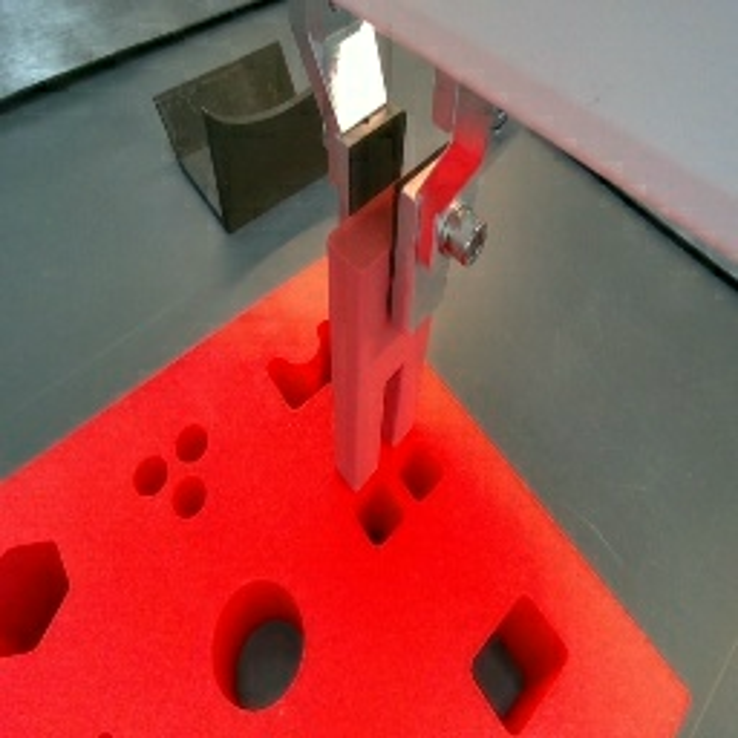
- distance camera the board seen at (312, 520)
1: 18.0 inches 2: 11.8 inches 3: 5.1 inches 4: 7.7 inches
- 4
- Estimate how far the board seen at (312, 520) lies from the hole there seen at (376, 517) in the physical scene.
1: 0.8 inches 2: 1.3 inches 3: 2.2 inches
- 2
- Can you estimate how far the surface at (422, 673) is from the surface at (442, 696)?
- 0.4 inches
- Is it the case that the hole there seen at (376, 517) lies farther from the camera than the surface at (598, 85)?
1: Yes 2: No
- 1
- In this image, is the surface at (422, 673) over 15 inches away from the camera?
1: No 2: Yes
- 1
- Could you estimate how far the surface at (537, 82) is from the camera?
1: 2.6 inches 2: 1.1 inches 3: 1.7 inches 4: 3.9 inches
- 1
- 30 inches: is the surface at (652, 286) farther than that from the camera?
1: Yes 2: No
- 2
